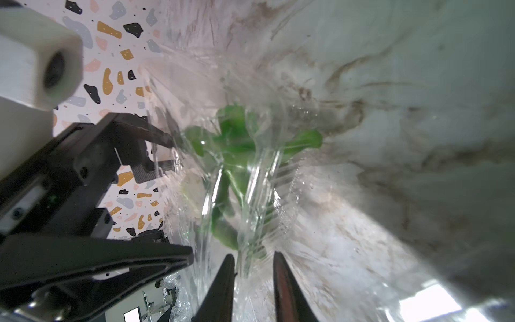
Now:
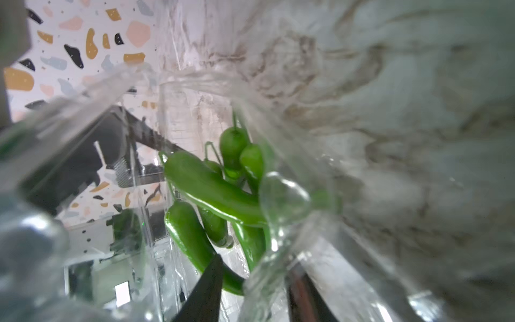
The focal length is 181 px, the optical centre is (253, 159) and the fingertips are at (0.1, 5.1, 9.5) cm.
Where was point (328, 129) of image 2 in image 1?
[328, 159]
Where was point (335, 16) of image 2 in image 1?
[325, 76]
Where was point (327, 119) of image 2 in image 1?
[326, 152]
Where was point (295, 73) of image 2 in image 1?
[297, 115]
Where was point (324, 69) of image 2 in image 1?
[320, 114]
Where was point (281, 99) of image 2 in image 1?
[289, 133]
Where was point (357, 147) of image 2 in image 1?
[351, 175]
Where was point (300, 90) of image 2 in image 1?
[303, 128]
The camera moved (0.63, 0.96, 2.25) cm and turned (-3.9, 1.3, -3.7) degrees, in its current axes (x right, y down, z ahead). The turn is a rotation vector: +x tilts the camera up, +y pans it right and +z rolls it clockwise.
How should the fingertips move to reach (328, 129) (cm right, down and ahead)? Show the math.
Same point in image 1: (328, 159)
Lens distortion: small
Corrected for the turn = (328, 159) rotated by (3.9, -1.3, 3.7) degrees = (324, 151)
Parallax in y = 151 - 129 = 22 px
Pixels from centre = 151 - 159 = -8 px
Depth = (focal length × move down - pixels from centre × move ahead) / parallax = (181 × 0.96 - (-8) × 2.25) / 22 = (173.76 - (-18)) / 22 = 191.76 / 22 = 8.7 cm
Right of the camera = (x - centre x) × depth / focal length = (328 - 253) × 8.7 / 181 = 3.6 cm
Down from the camera = (y - centre y) × depth / focal length = (129 - 159) × 8.7 / 181 = -1.4 cm
Offset = (right, down, depth) - fingertips = (3.6, -1.4, 8.7) - (0.1, 5.1, 9.5) = (3.5, -6.5, -0.8) cm
Would closing now pinch that exact spot? no
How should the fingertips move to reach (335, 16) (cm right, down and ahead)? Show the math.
Same point in image 1: (325, 76)
Lens distortion: small
Corrected for the turn = (325, 76) rotated by (3.9, -1.3, 3.7) degrees = (328, 66)
Parallax in y = 66 - 16 = 50 px
Pixels from centre = 66 - 159 = -93 px
Depth = (focal length × move down - pixels from centre × move ahead) / parallax = (181 × 0.96 - (-93) × 2.25) / 50 = (173.76 - (-209.25)) / 50 = 383.01 / 50 = 7.7 cm
Right of the camera ≈ 3.5 cm
Down from the camera ≈ -5.7 cm
Offset = (right, down, depth) - fingertips = (3.5, -5.7, 7.7) - (0.1, 5.1, 9.5) = (3.4, -10.8, -1.8) cm
Would closing now pinch that exact spot? no
